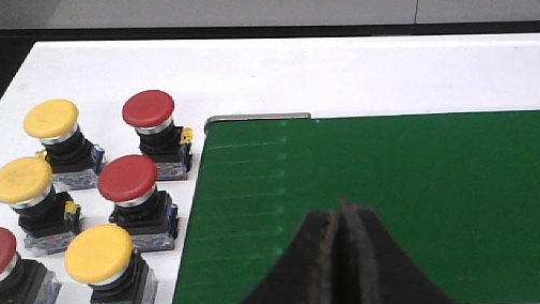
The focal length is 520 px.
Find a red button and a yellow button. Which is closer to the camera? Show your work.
Red button: at (148, 108), depth ~ 39.3 cm
Yellow button: at (97, 254), depth ~ 31.0 cm
Comparison: 31.0 < 39.3
Closer to the camera: yellow button
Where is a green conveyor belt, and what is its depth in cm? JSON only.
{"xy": [517, 206], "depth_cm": 33.3}
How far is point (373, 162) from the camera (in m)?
0.361
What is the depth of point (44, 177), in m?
0.350
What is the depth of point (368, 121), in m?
0.388
